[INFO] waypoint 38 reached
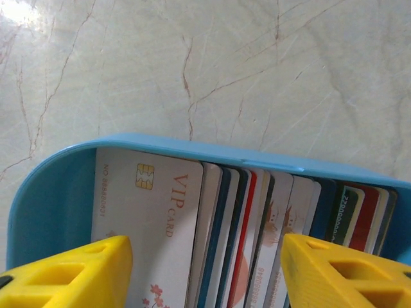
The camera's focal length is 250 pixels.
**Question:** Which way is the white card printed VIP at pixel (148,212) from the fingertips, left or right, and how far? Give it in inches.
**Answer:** left by 1.1 in

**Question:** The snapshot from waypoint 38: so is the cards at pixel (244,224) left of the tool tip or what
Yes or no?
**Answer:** no

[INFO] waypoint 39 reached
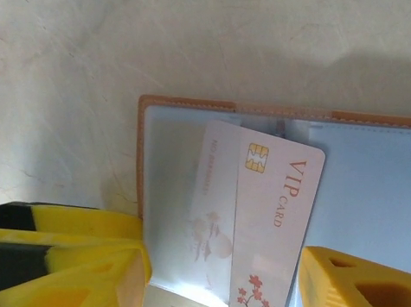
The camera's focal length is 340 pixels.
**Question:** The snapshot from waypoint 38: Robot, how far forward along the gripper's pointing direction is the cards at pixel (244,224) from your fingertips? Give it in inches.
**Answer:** 1.0 in

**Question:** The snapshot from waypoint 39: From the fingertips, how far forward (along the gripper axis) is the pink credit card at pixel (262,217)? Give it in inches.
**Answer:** 1.9 in

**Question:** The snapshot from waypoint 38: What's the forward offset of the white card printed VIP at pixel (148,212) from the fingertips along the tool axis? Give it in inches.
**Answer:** 1.1 in

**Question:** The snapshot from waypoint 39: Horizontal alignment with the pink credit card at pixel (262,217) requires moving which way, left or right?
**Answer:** right

